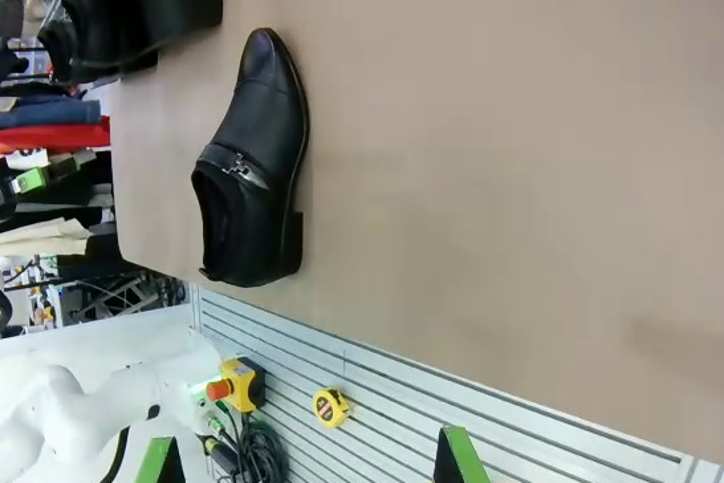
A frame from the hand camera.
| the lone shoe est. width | 103 mm |
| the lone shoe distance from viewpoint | 448 mm |
